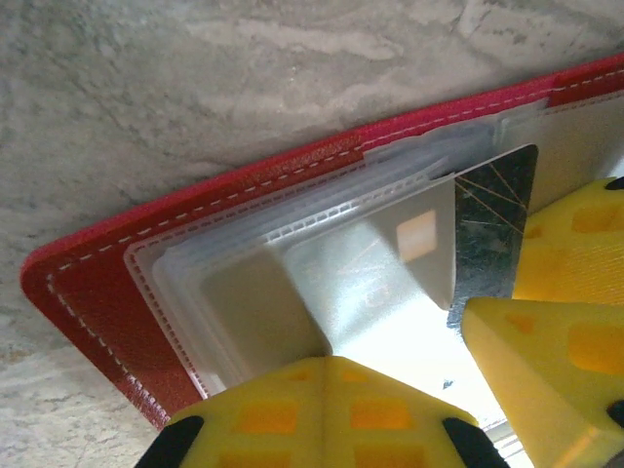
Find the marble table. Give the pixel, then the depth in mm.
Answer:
(195, 88), 56 mm

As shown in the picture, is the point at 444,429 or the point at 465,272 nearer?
the point at 444,429

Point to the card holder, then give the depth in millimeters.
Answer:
(89, 292), 63 millimeters

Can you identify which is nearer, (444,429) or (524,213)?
(444,429)

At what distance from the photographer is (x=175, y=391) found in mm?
83

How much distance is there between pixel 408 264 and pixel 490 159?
0.085 ft

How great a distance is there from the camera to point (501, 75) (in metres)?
0.08

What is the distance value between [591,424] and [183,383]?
76mm

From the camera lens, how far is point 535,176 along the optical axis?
3.56 inches

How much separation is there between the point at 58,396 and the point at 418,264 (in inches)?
3.19

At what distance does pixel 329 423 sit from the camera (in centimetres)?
6.1

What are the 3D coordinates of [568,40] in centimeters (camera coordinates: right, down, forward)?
(5.1, -4.0, 7.7)

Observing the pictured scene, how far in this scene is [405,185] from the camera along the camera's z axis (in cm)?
7.0

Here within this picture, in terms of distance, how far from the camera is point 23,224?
58 mm

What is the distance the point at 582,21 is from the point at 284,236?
0.07 metres

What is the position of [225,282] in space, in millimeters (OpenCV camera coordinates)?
(-16, 9, 69)

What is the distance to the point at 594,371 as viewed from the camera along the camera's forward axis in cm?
6.6

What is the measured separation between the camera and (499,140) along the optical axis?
7.9 cm
